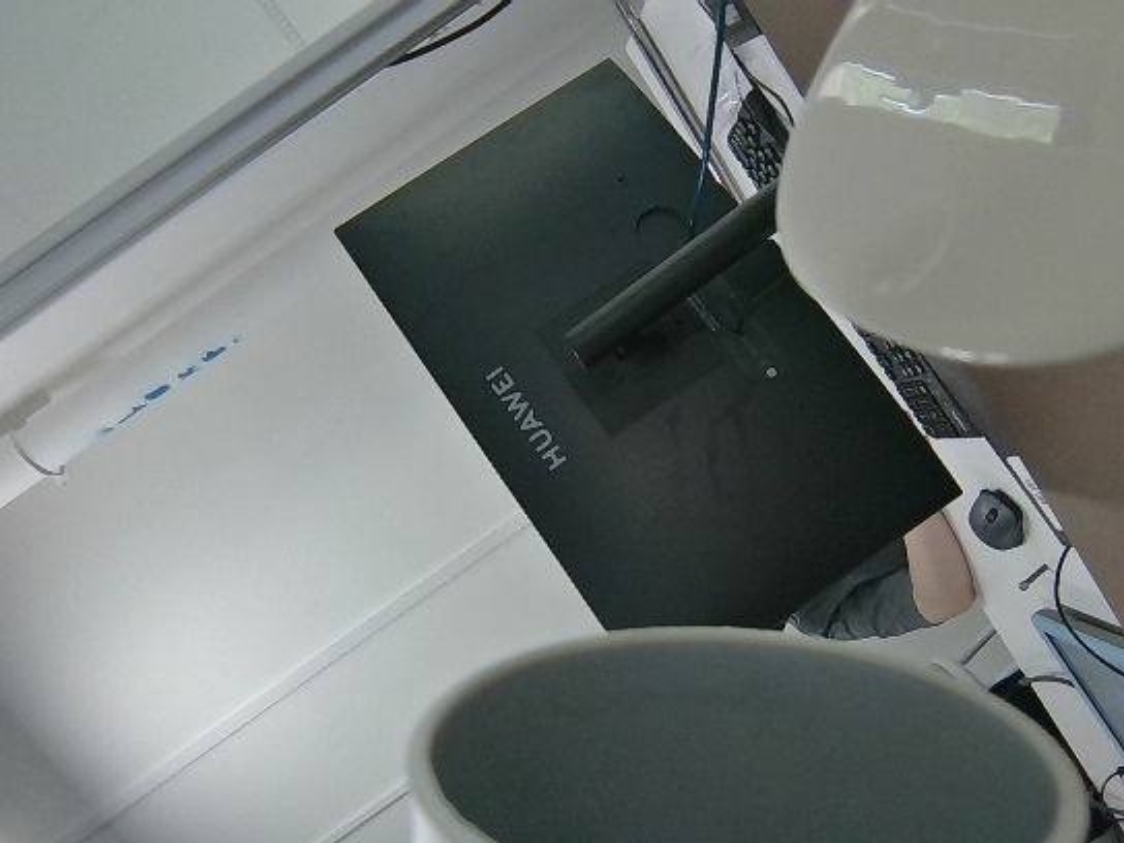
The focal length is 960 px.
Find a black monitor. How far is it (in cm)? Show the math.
Location: (649, 393)
Endpoints: (488, 133), (808, 598)
Span in the image = √((808 - 488)² + (598 - 133)²) = 564 px
Actual span ≈ 52.2 cm
Distance from the camera = focal length × actual span / span in the image = 960 × 52.2 / 564 = 88.9 cm
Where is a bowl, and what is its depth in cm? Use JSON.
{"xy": [998, 205], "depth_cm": 11.9}
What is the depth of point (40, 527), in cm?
239.6
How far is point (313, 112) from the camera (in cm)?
62.3
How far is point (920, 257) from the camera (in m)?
0.13
